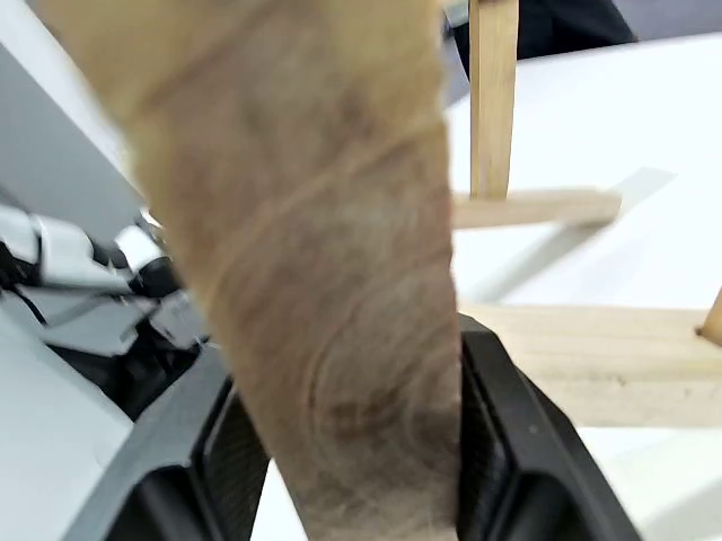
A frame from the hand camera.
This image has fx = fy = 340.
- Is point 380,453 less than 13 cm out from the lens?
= yes
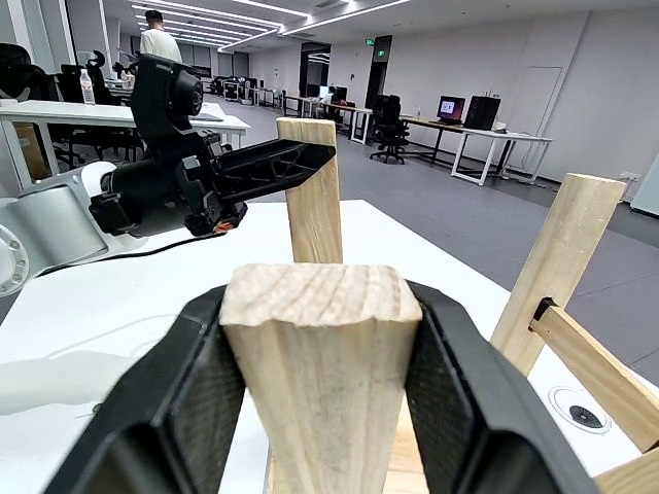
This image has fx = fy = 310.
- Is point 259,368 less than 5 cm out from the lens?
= no
